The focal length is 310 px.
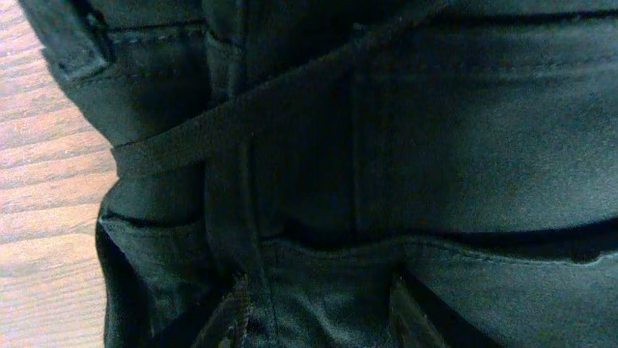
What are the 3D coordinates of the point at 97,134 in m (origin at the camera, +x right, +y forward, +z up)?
(-0.102, 0.148, 0.019)

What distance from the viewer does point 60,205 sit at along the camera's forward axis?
159 mm

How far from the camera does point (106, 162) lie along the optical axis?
15.0cm

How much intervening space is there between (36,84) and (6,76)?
0.015 metres

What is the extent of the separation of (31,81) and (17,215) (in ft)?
0.232

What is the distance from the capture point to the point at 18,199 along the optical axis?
0.526 feet

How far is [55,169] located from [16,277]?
0.071 m

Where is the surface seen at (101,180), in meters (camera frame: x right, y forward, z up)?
(-0.103, 0.153, -0.003)

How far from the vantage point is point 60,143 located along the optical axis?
0.151 m

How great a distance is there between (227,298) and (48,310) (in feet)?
0.541

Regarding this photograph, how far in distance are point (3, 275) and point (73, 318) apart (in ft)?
0.148

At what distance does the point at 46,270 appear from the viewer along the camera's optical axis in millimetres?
168

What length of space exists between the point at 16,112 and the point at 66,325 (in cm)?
11.8

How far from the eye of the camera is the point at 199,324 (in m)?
0.066

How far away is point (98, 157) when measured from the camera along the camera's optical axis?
0.150 m

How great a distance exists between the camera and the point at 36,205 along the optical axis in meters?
0.160

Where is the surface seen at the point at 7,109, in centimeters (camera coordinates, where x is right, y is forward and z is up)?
(-14.7, 15.0, 3.1)

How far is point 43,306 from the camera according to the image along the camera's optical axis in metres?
0.174
